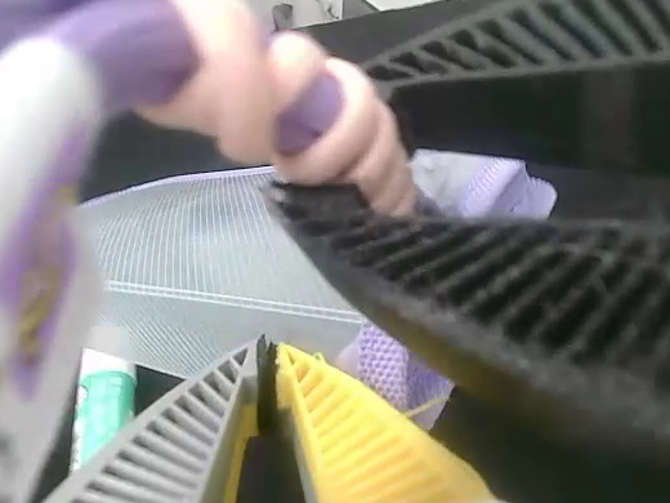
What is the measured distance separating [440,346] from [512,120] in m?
0.04

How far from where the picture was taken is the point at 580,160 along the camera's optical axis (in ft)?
0.27

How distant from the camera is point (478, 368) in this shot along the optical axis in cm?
6.0

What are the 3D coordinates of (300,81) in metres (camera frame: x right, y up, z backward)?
(-0.004, 0.019, -0.067)

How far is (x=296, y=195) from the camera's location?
3.11 inches

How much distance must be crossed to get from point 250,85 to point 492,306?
35 millimetres

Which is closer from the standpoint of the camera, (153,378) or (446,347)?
(446,347)

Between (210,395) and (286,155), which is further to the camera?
(210,395)

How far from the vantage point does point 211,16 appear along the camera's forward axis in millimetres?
58

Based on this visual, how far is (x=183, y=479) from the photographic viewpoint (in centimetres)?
8.7

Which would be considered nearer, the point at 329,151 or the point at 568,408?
the point at 568,408

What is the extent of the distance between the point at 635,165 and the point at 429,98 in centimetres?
3.0

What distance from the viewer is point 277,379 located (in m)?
0.12

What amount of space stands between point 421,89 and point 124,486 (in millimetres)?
73

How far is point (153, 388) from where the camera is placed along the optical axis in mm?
217

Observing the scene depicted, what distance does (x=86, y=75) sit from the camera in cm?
5.1

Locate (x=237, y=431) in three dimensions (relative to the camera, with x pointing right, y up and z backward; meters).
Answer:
(-0.018, -0.033, -0.106)

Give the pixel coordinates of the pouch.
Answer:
[191, 276]
